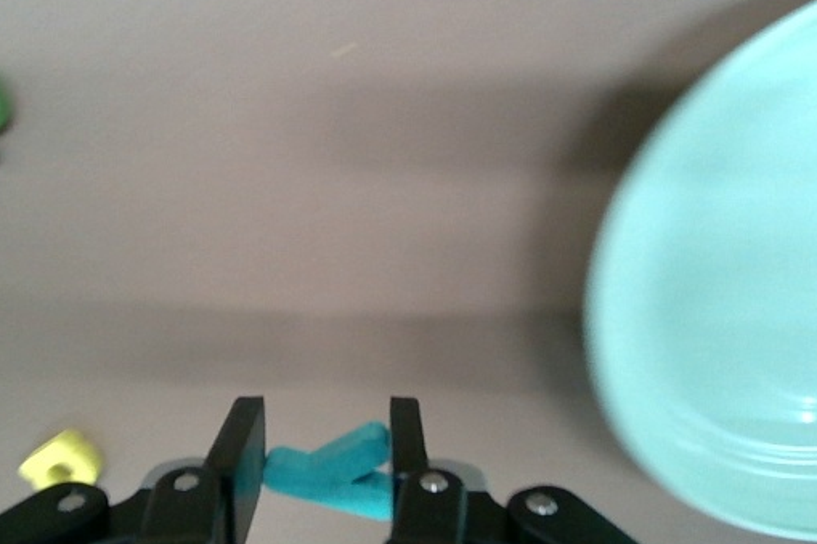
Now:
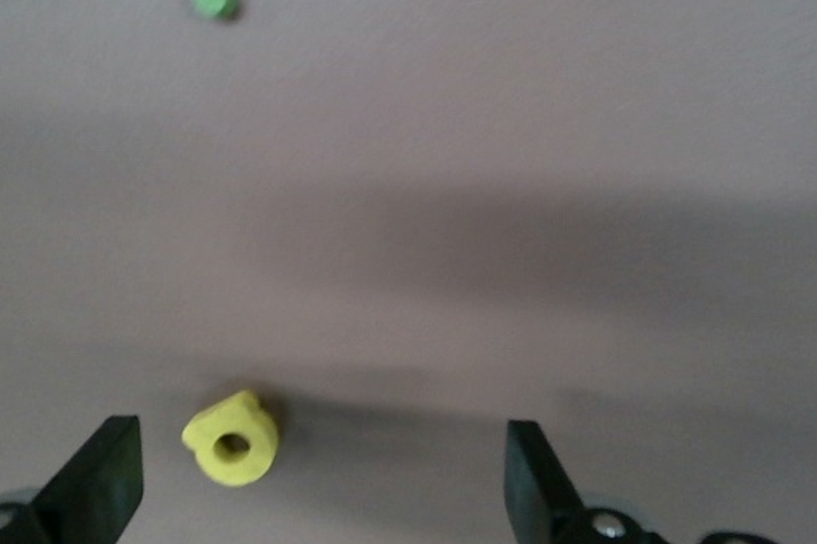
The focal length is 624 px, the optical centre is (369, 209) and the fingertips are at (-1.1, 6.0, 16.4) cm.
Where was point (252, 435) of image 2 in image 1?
[75, 463]
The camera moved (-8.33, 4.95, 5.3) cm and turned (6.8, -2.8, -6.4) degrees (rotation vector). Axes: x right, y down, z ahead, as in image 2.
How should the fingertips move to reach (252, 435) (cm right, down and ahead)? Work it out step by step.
Same point in image 1: (75, 463)
Lens distortion: small
Without the rotation = (75, 463) rotated by (-6.8, 2.8, 6.4) degrees = (66, 512)
Shift in x = 66 - 252 = -186 px
Pixels from centre = 66 - 369 = -303 px
Depth = (focal length × move right - pixels from centre × move ahead) / shift = (624 × (-8.33) - (-303) × 5.3) / (-186) = (-5197.92 - (-1605.9)) / (-186) = -3592.02 / (-186) = 19.3 cm
Right of the camera = (x - centre x) × depth / focal length = (252 - 369) × 19.3 / 624 = -3.6 cm
Down from the camera = (y - centre y) × depth / focal length = (435 - 209) × 19.3 / 624 = 7.0 cm
From the fingertips = (right, down, depth) - fingertips = (-3.6, 7.0, 19.3) - (-1.1, 6.0, 16.4) = (-2.5, 1.0, 2.9) cm
Between the fingers? no
